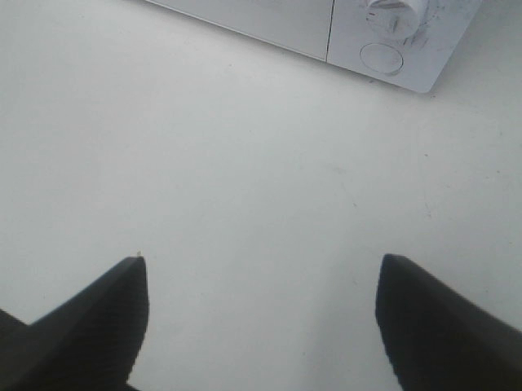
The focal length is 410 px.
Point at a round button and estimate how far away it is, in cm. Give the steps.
Pixel: (383, 59)
Endpoints: (360, 51), (402, 65)
Size in the image = √((402 - 360)² + (65 - 51)²) = 44 px
Real size ≈ 3.6 cm
Depth = focal length · real size / size in the image = 410 · 3.6 / 44 = 33.5 cm
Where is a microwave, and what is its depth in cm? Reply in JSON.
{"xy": [400, 42], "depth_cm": 31.2}
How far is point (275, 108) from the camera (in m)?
0.385
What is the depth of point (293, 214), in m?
0.349
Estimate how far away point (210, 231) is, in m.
0.349
